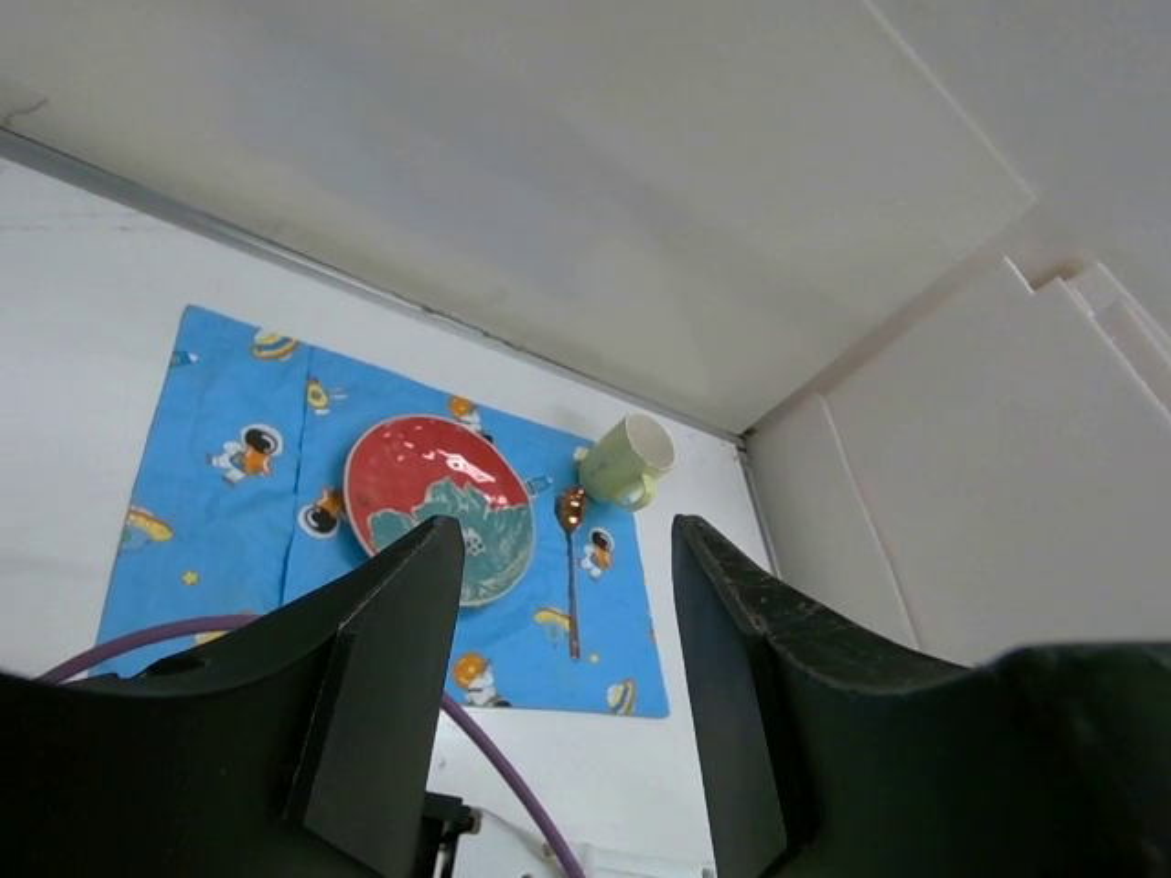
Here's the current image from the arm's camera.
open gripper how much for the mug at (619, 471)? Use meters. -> 0.119 m
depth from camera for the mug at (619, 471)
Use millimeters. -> 852 mm
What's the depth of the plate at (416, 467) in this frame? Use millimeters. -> 749 mm
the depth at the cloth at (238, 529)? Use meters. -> 0.603 m
